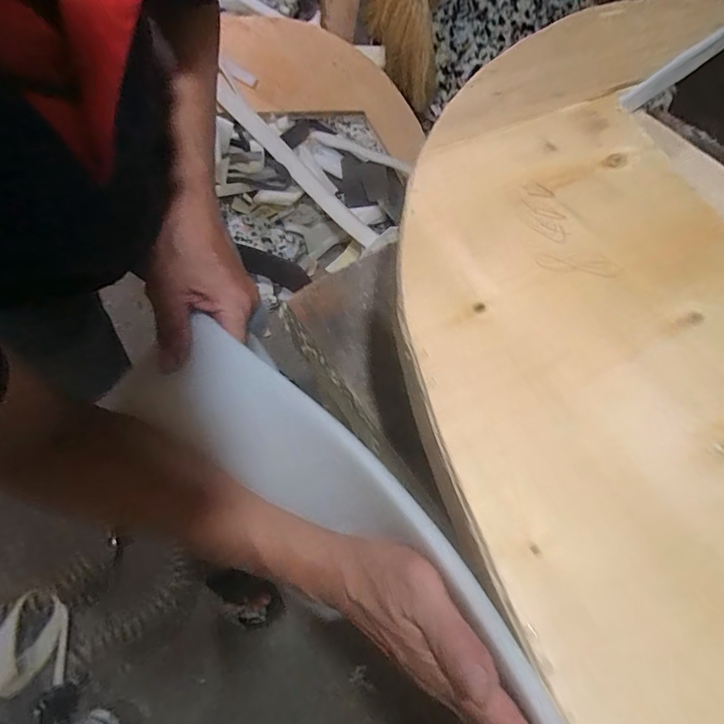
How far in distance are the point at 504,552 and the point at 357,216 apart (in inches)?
50.02

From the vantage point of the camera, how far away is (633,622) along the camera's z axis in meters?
0.23

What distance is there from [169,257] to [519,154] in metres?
0.33

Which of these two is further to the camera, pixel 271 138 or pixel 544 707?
pixel 271 138

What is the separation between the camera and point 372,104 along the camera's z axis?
4.966 ft

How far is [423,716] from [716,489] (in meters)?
0.87

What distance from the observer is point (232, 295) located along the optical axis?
32.4 cm

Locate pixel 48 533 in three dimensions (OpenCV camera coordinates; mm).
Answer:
(-729, 397, 1045)

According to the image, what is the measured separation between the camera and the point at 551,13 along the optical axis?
4.469 feet

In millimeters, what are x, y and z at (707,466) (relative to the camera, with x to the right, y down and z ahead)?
(216, 65, 273)

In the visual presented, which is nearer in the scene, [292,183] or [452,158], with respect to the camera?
[452,158]

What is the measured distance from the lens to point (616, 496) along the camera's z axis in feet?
0.85

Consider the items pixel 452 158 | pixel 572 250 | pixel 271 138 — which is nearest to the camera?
pixel 572 250

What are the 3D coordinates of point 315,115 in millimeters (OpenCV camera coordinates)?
(-157, -849, 1512)

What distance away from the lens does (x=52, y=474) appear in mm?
1136

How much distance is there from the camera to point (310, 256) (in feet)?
4.84

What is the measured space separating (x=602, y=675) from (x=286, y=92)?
170.8cm

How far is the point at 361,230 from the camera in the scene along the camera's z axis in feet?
4.45

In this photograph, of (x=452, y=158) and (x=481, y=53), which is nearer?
(x=452, y=158)

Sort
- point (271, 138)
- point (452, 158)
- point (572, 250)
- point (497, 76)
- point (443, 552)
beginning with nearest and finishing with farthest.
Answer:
1. point (443, 552)
2. point (572, 250)
3. point (452, 158)
4. point (497, 76)
5. point (271, 138)

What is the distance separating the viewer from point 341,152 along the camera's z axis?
1.48m

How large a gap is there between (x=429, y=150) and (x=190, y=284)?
0.25m

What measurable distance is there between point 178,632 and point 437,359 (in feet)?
3.16
